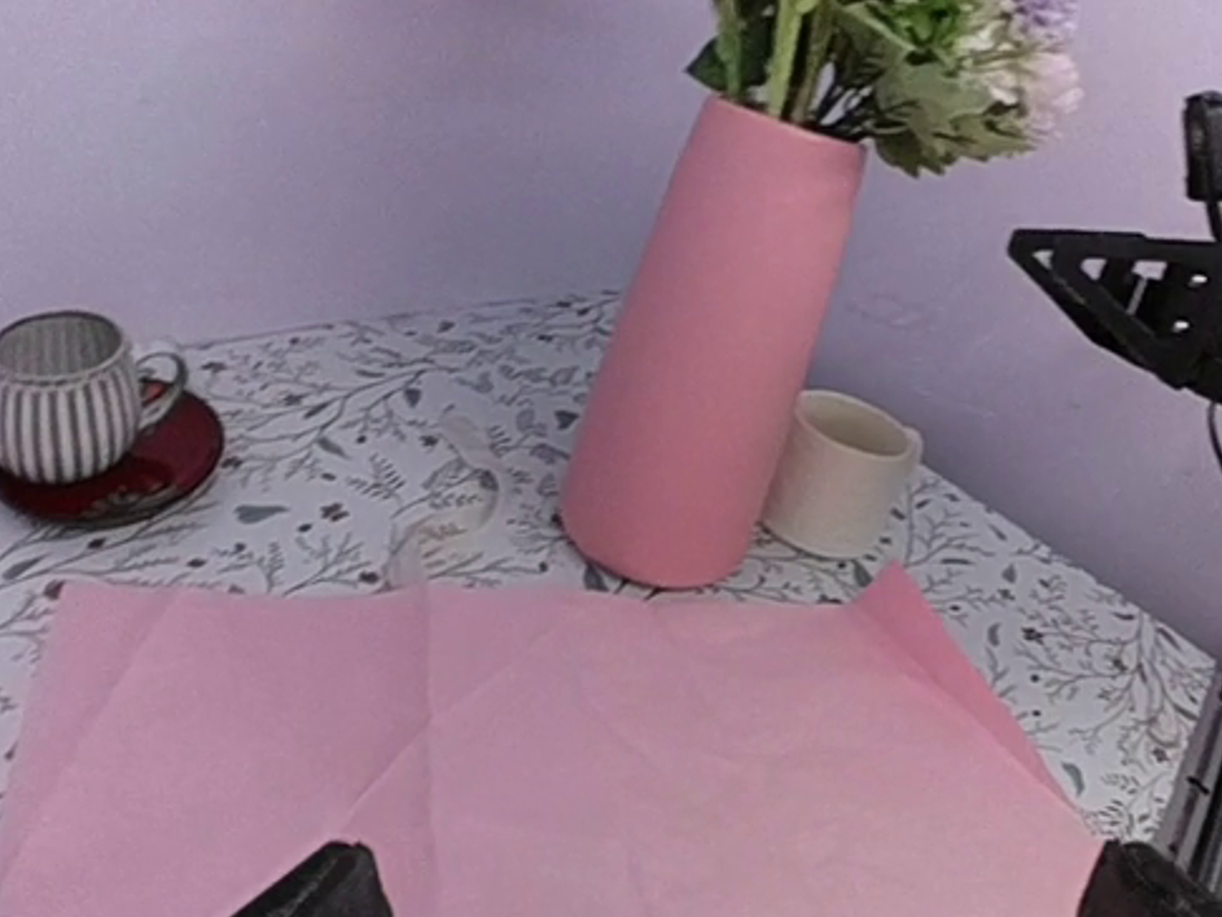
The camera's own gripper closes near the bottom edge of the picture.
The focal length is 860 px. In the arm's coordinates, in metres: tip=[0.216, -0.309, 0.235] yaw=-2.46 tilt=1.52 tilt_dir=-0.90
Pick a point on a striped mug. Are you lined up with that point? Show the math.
Striped mug: pixel (66, 409)
Where the gripper would land if it went straight down: below the picture
Offset right in the picture ≈ -0.314 m
Offset up in the picture ≈ 0.265 m
Picture right, in the arm's axes = (cos(yaw), sin(yaw)) = (cos(-2.46), sin(-2.46)) = (-0.777, -0.630)
Picture up, in the arm's axes = (-sin(yaw), cos(yaw)) = (0.630, -0.777)
Move = offset right × picture right + offset up × picture up = -0.314 × (-0.777, -0.630) + 0.265 × (0.630, -0.777) = (0.411, -0.008) m
New position = tip + move = (0.216, -0.309) + (0.411, -0.008) = (0.627, -0.317) m
Distance to move = √(0.411² + (-0.008)²) = 0.411 m
Lined up (within 0.02 m)? 0.411 ≥ 0.02, so no
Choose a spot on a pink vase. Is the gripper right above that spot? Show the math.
Pink vase: pixel (704, 371)
Where the gripper would land if it went straight down: below the picture
Offset right in the picture ≈ 0.006 m
Offset up in the picture ≈ 0.349 m
Picture right, in the arm's axes = (cos(yaw), sin(yaw)) = (cos(-2.46), sin(-2.46)) = (-0.777, -0.630)
Picture up, in the arm's axes = (-sin(yaw), cos(yaw)) = (0.630, -0.777)
Move = offset right × picture right + offset up × picture up = 0.006 × (-0.777, -0.630) + 0.349 × (0.630, -0.777) = (0.215, -0.275) m
New position = tip + move = (0.216, -0.309) + (0.215, -0.275) = (0.431, -0.584) m
Distance to move = √(0.215² + (-0.275)²) = 0.349 m
Lined up (within 0.02 m)? 0.349 ≥ 0.02, so no
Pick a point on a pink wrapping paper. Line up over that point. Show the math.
Pink wrapping paper: pixel (694, 842)
Where the gripper would land if it went straight down: below the picture
Offset right in the picture ≈ 0.054 m
Offset up in the picture ≈ 0.175 m
Picture right, in the arm's axes = (cos(yaw), sin(yaw)) = (cos(-2.46), sin(-2.46)) = (-0.777, -0.630)
Picture up, in the arm's axes = (-sin(yaw), cos(yaw)) = (0.630, -0.777)
Move = offset right × picture right + offset up × picture up = 0.054 × (-0.777, -0.630) + 0.175 × (0.630, -0.777) = (0.068, -0.170) m
New position = tip + move = (0.216, -0.309) + (0.068, -0.170) = (0.284, -0.479) m
Distance to move = √(0.068² + (-0.170)²) = 0.183 m
Lined up before moving (within 0.02 m)? 0.183 ≥ 0.02, so no
